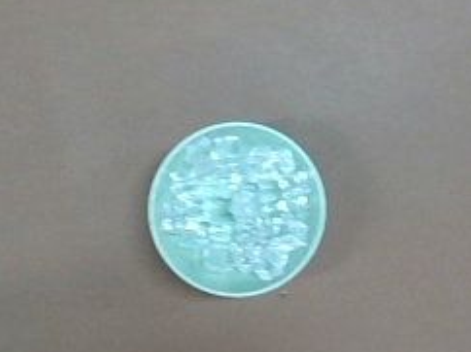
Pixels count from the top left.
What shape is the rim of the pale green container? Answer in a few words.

Round, like a circle

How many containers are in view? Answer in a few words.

Just one

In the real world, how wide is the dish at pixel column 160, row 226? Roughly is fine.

14 centimetres

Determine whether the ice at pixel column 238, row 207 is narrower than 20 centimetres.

yes

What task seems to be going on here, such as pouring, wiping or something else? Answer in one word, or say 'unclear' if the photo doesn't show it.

Unclear

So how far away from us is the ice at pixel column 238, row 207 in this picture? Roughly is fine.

60 centimetres

